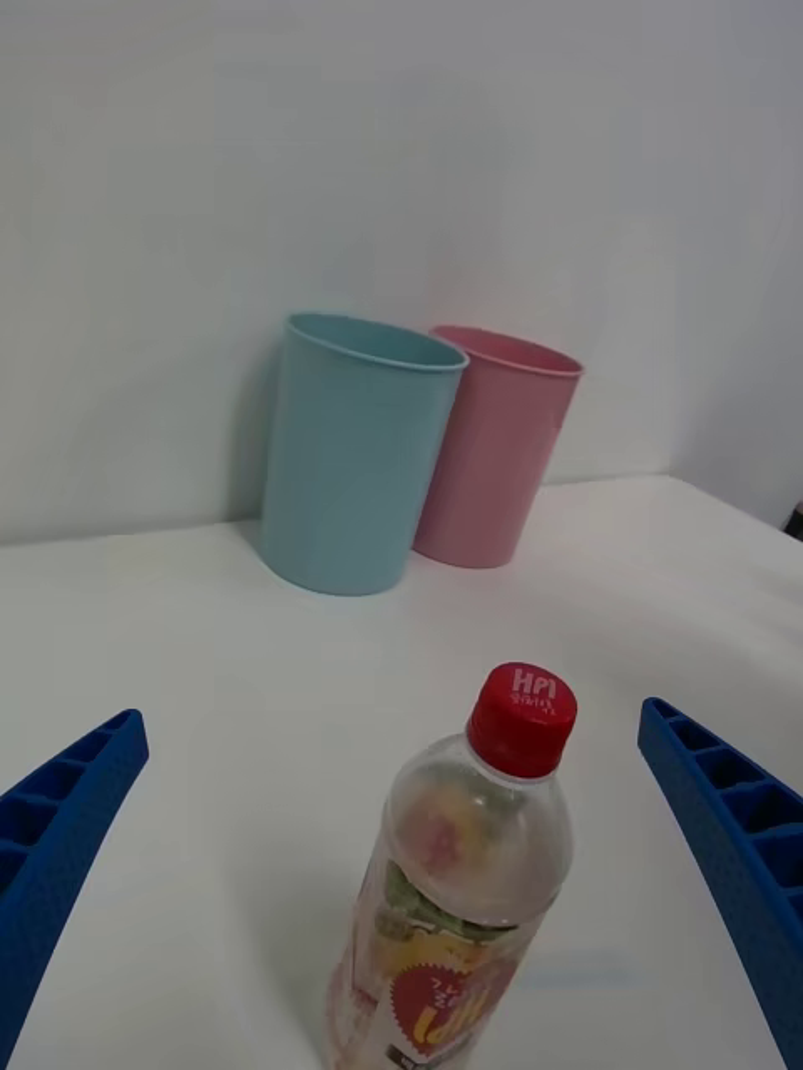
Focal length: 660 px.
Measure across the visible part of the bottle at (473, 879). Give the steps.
Actual size ≈ 6.6 cm
Edges: (373, 849), (552, 904)
Apparent size = sqrt((552 - 373)^2 + (904 - 849)^2) = 187 px
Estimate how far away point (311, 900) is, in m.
0.348
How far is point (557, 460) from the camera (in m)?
0.957
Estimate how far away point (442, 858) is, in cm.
21.1
